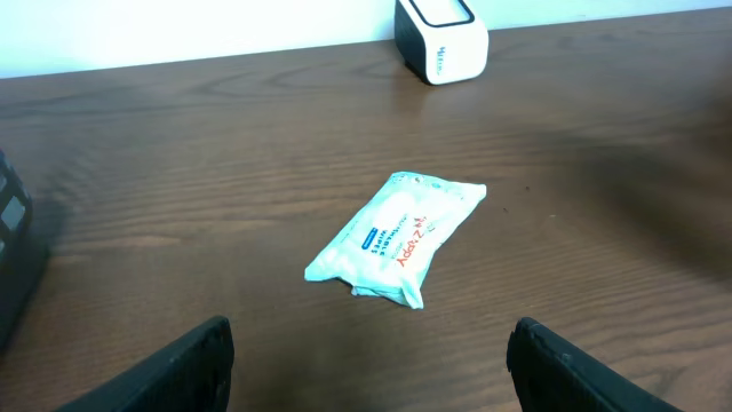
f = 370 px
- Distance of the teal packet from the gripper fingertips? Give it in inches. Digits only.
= 6
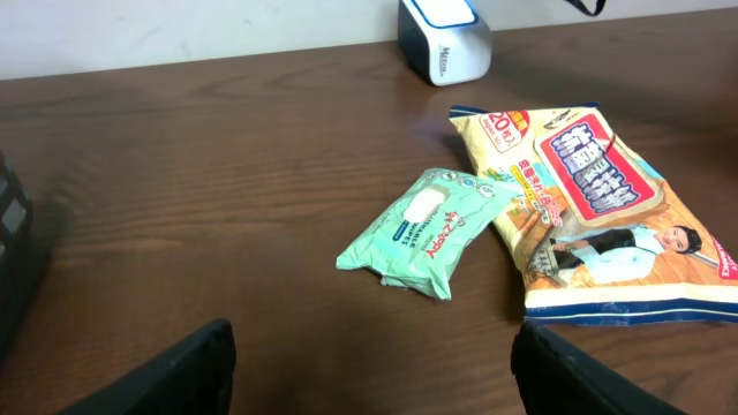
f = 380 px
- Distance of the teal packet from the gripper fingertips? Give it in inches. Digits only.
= 6
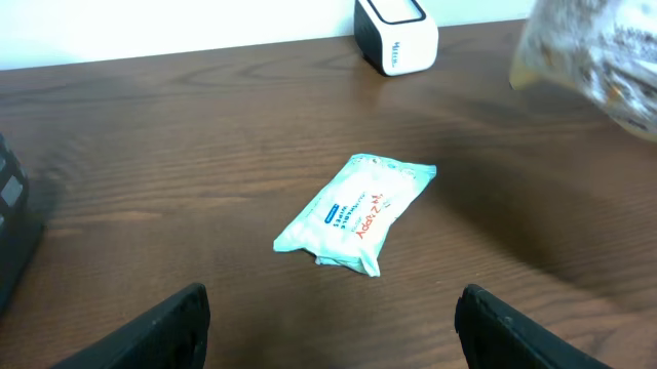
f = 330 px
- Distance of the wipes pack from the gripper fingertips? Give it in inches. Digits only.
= 6
